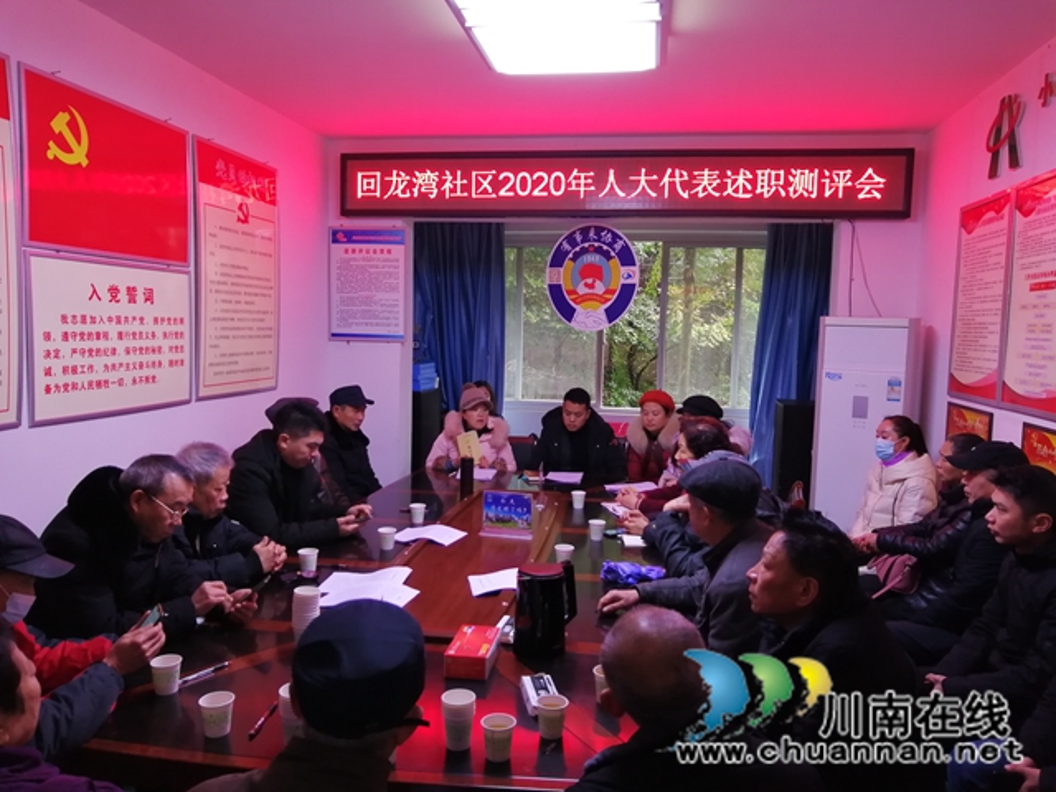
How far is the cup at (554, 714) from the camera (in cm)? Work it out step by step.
Opposite edges: (552, 694), (552, 740)
Physical span ≈ 10.0 cm
Apparent span = 740 − 694 = 46 px
Focal length ≈ 820 px
Distance = focal length × physical span ÷ apparent span = 820 × 10.0 ÷ 46 = 178.3 cm
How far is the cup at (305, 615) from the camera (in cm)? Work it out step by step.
Opposite edges: (299, 586), (298, 638)
Physical span ≈ 14.3 cm
Apparent span = √((299 − 298)² + (638 − 586)²) = 52 px
Distance = focal length × physical span ÷ apparent span = 820 × 14.3 ÷ 52 = 225.5 cm
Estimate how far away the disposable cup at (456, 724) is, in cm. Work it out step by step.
Opposite edges: (458, 688), (458, 752)
Physical span ≈ 13.6 cm
Apparent span = 752 − 688 = 64 px
Distance = focal length × physical span ÷ apparent span = 820 × 13.6 ÷ 64 = 174.2 cm
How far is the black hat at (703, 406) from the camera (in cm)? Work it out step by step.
Opposite edges: (677, 410), (723, 414)
Physical span ≈ 26.1 cm
Apparent span = √((723 − 677)² + (414 − 410)²) = 46 px
Distance = focal length × physical span ÷ apparent span = 820 × 26.1 ÷ 46 = 465.3 cm
